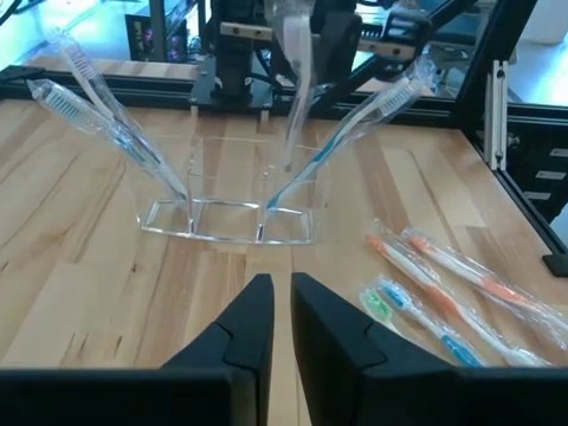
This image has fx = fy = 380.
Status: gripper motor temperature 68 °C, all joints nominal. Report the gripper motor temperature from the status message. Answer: 68 °C
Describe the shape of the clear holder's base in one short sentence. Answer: It is a long, narrow shape divided into sections.
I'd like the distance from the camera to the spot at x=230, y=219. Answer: 40.5 cm
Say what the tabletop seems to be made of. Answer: The tabletop seems to be made of wood.
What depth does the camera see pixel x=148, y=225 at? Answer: 38.5 cm
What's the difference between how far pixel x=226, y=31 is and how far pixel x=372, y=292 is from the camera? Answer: 14.8 cm
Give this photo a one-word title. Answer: Toothbrushes
